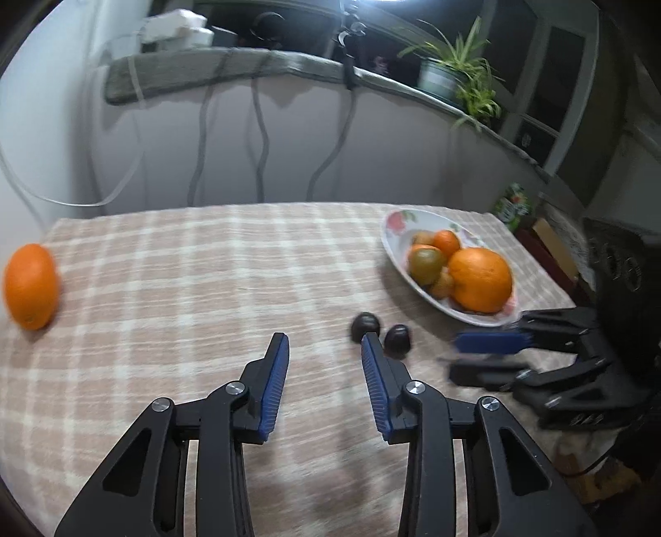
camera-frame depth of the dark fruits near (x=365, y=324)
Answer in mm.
181
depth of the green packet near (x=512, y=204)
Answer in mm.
723
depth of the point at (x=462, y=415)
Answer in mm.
66
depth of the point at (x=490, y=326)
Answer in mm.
183
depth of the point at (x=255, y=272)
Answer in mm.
213
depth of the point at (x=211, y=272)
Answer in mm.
201
